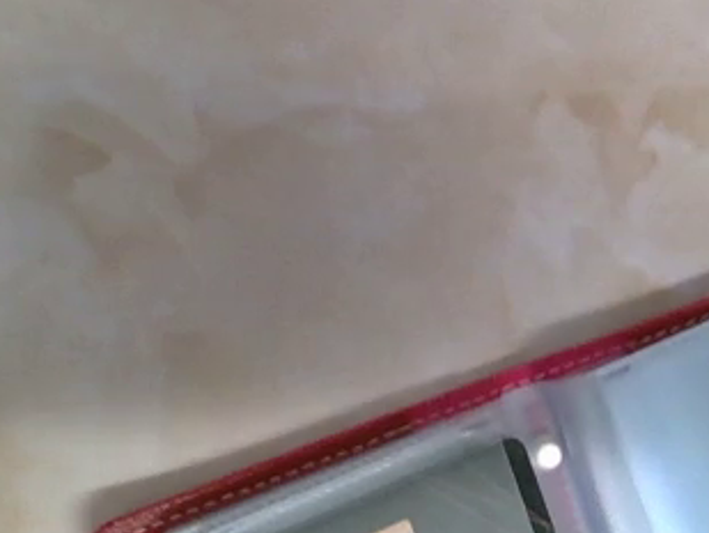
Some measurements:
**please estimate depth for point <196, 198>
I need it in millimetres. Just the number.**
160

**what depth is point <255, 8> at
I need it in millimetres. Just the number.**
162

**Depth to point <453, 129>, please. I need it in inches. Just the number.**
6.6

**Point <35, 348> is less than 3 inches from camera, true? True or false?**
False

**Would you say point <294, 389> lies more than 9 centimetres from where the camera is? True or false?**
True

